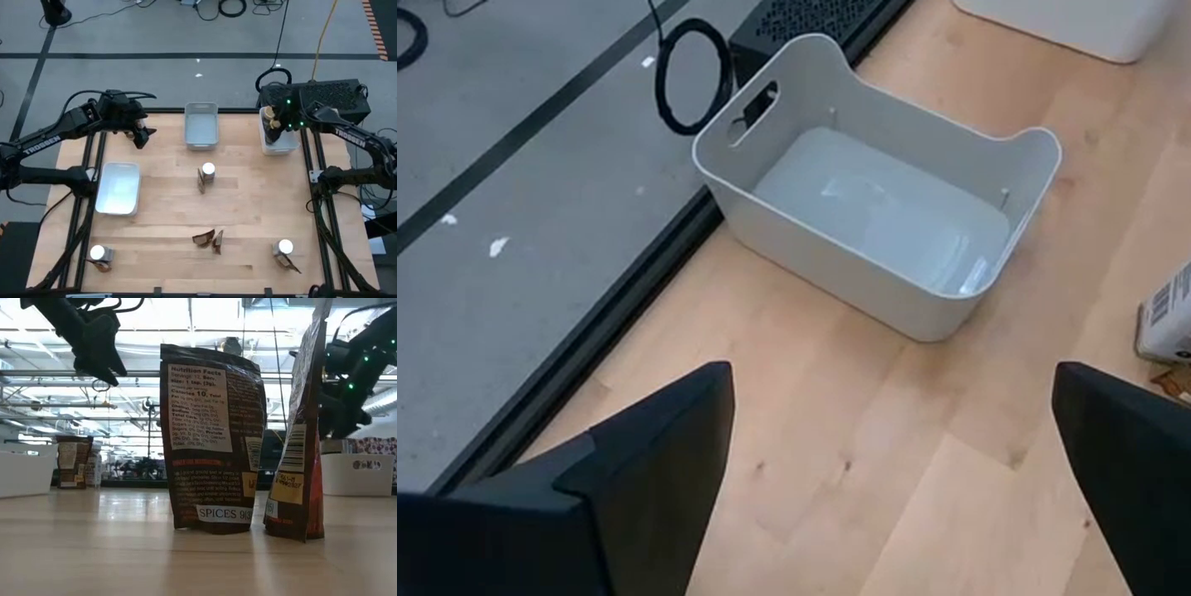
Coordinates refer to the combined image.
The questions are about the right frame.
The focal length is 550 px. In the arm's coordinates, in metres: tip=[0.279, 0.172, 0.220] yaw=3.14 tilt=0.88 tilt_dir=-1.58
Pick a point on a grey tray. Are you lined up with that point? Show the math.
Grey tray: at (974, 158)
Where the gripper would land if it went straight down: (860, 540)
Gap right in the image: about 0.082 m
Gap up in the image: about 0.236 m
Image right, in the arm's axes = (cos(yaw), sin(yaw)) = (cos(3.14), sin(3.14)) = (-1.000, 0.002)
Image up, in the arm's axes = (-sin(yaw), cos(yaw)) = (-0.002, -1.000)
Move = gap right * image right + gap up * image up = 0.082 * (-1.000, 0.002) + 0.236 * (-0.002, -1.000) = (-0.082, -0.236) m
Target = tip + move = (0.279, 0.172) + (-0.082, -0.236) = (0.197, -0.064) m
Distance to move = sqrt((-0.082)^2 + (-0.236)^2) = 0.250 m
Lined up (within 0.02 m)? 0.250 >= 0.02, so no
